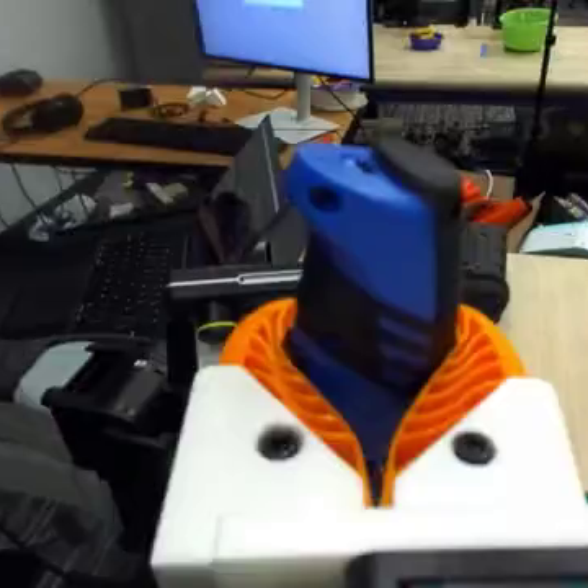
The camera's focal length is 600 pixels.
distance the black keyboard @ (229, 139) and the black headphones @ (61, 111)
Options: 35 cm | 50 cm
50 cm

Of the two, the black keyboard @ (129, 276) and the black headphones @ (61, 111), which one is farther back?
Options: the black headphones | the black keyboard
the black headphones

